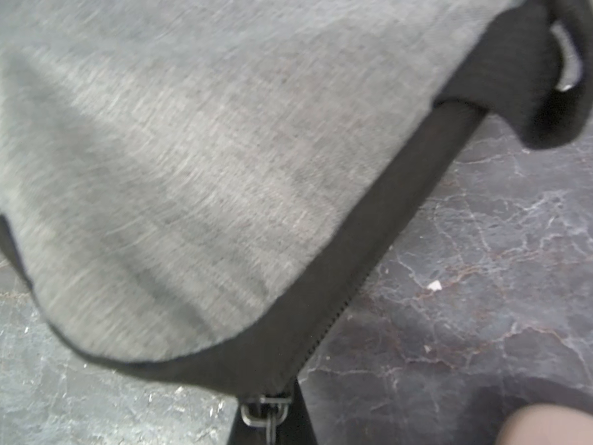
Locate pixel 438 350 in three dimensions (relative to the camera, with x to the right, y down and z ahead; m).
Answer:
(0.049, 0.042, 0.122)

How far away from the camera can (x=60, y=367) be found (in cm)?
14.1

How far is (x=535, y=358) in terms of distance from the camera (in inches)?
4.60

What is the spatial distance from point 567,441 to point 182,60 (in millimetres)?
145

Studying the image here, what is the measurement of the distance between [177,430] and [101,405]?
0.035m

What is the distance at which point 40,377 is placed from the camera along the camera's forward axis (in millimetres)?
141

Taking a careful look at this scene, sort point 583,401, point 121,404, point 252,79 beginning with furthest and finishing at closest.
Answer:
1. point 121,404
2. point 583,401
3. point 252,79

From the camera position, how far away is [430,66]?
0.105 m

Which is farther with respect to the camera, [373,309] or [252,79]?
[373,309]

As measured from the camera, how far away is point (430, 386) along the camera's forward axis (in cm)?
11.9

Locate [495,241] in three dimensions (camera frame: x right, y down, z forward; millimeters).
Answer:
(74, 6, 130)

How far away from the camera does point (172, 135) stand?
8.5 cm

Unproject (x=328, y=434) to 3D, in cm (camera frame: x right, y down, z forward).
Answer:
(1.1, 6.8, 11.8)

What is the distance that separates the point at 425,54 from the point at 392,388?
0.342 ft

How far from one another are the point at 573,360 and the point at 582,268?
0.097 feet

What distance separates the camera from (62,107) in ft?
0.302

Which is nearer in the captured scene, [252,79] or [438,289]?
[252,79]

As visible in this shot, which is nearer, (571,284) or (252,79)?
(252,79)

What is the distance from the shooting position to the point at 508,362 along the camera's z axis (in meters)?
0.117

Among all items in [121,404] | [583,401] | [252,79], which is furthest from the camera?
[121,404]

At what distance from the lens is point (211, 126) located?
0.087 m

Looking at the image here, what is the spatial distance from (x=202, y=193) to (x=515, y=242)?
0.116 m
